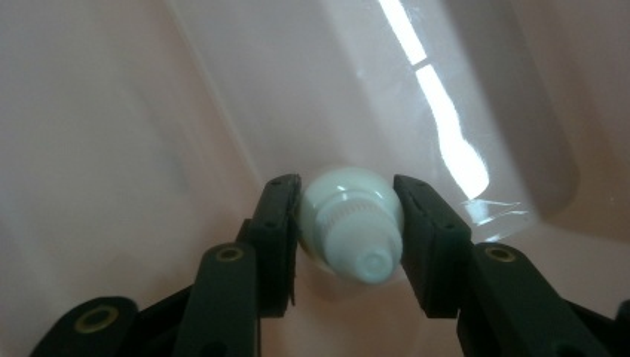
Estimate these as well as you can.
straight-line distance the white bottle @ [349, 229] to the spot at [250, 335]: 3.5 cm
the white bottle @ [349, 229] depth from viewpoint: 7.7 cm
viewer distance to the spot at [452, 214]: 7.9 cm
farther from lens, the spot at [250, 335] or the spot at [116, 259]: The spot at [116, 259]
camera-to-spot at [517, 210] distance: 15.8 cm
camera-to-spot at [577, 75] distance: 13.5 cm
spatial distance the spot at [116, 259] to the spot at [517, 210]: 21.4 cm
the spot at [167, 194] camera distance: 17.0 cm
